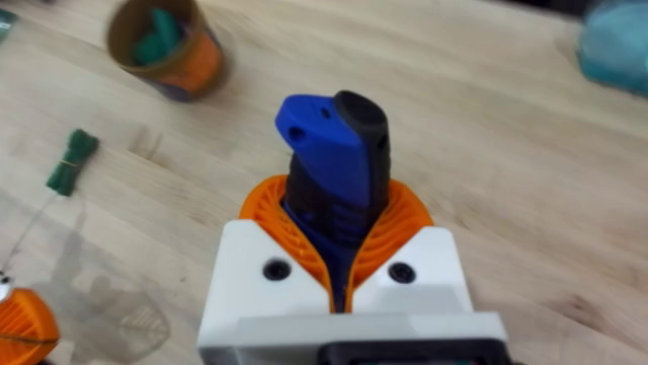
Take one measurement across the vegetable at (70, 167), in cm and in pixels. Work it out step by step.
Actual span ≈ 10.4 cm
Edges: (58, 192), (87, 133)
Span in pixels = √((87 - 58)² + (192 - 133)²) = 66 px
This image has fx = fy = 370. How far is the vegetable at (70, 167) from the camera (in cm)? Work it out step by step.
Depth = focal length × actual span / span in pixels = 370 × 10.4 / 66 = 58.3 cm
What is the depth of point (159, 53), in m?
0.550
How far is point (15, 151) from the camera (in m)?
0.626
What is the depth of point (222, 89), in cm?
60.3
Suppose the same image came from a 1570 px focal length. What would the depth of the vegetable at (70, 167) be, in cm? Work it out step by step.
Depth = focal length × actual span / span in pixels = 1570 × 10.4 / 66 = 247.4 cm
